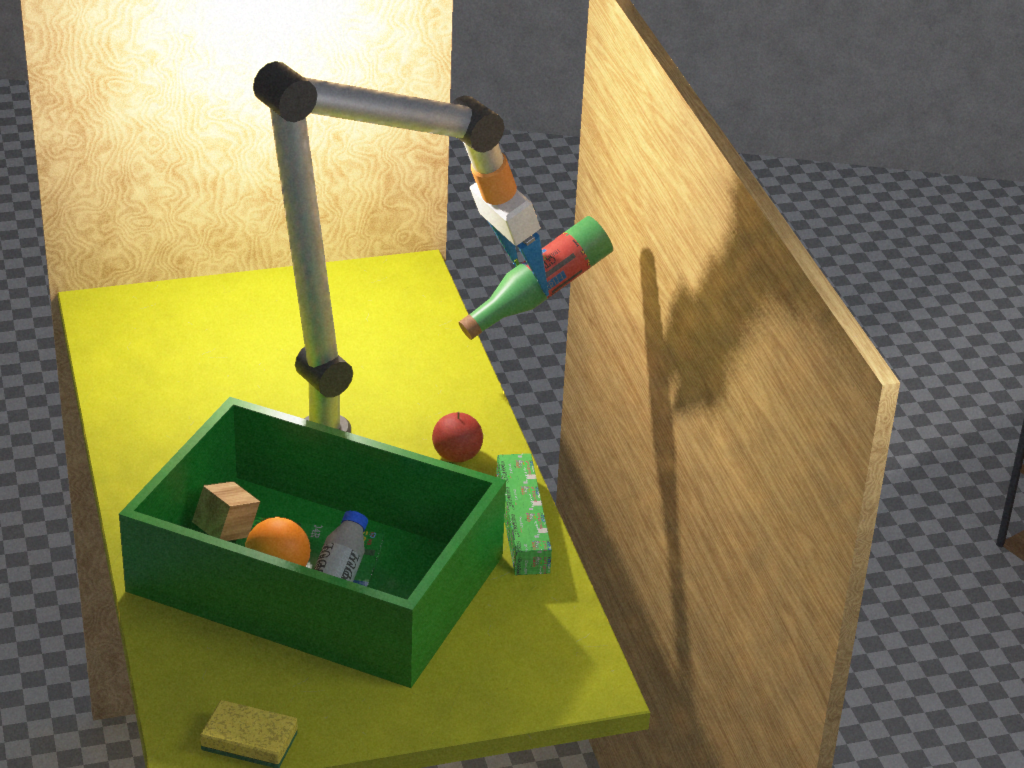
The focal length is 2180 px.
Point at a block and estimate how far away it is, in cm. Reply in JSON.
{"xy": [225, 511], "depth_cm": 262.7}
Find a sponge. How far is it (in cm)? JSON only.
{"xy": [249, 734], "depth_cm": 238.9}
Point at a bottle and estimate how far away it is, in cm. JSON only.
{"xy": [558, 273], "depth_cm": 292.6}
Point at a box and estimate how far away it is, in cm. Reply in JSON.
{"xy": [524, 515], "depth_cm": 269.3}
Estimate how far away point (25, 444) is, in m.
4.217
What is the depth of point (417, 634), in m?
2.462
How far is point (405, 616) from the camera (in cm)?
243.3
